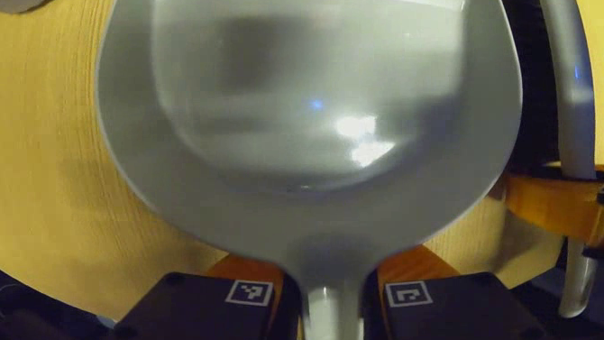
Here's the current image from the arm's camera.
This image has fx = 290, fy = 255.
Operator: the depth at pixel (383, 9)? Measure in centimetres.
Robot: About 13.7 cm from the camera.
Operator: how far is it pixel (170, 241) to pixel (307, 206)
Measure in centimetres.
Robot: That's roughly 11.1 cm.
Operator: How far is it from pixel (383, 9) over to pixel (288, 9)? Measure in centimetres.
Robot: Approximately 5.7 cm.
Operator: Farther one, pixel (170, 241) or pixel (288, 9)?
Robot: Pixel (170, 241) is farther.
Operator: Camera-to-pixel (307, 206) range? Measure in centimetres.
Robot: It's 14.8 cm away.
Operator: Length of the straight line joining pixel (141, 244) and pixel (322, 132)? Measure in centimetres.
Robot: The distance is about 16.3 cm.
